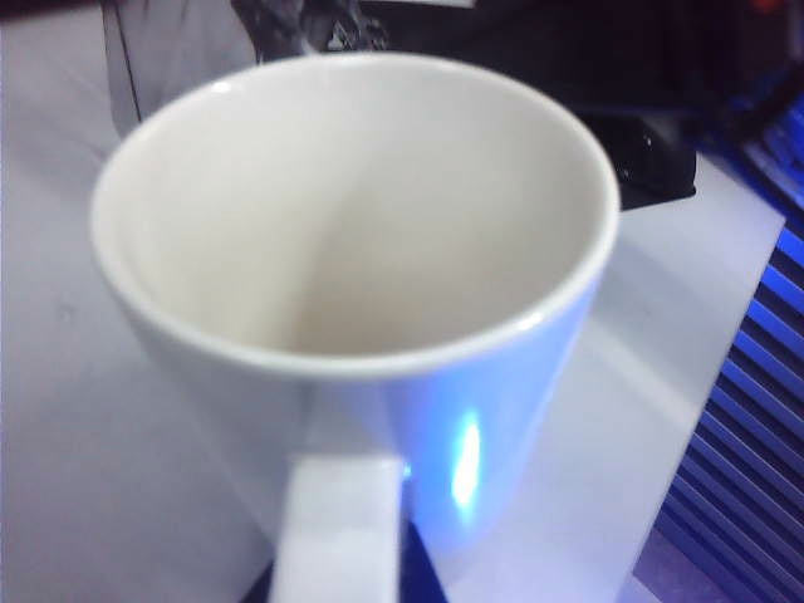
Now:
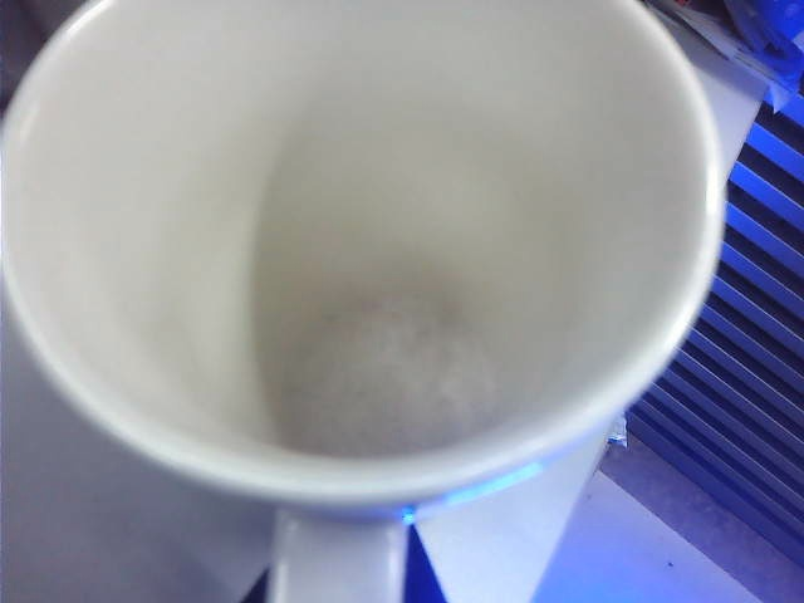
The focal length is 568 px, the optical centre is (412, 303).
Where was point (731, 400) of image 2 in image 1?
[744, 488]
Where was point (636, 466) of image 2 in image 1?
[645, 551]
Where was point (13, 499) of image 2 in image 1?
[122, 564]
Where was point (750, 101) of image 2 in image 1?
[775, 211]
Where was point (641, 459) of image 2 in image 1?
[650, 543]
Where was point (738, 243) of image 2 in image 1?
[753, 332]
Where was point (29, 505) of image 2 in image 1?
[136, 570]
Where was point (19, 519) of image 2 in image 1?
[127, 583]
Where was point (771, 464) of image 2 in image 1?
[783, 557]
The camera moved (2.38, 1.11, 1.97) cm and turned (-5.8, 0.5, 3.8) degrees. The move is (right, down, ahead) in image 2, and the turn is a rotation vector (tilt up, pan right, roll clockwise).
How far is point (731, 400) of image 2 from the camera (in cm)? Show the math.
In image 1: (744, 488)
Lens distortion: small
Corrected for the turn = (744, 488) rotated by (5.8, -0.5, -3.8) degrees = (738, 404)
Parallax in x = 738 - 731 = 7 px, too small to triangulate
Depth by eye ~ 94.3 cm
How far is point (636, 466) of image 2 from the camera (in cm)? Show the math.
In image 1: (645, 551)
Lens distortion: small
Corrected for the turn = (645, 551) rotated by (5.8, -0.5, -3.8) degrees = (644, 470)
Parallax in x = 644 - 636 = 8 px, too small to triangulate
Depth by eye ~ 108.3 cm
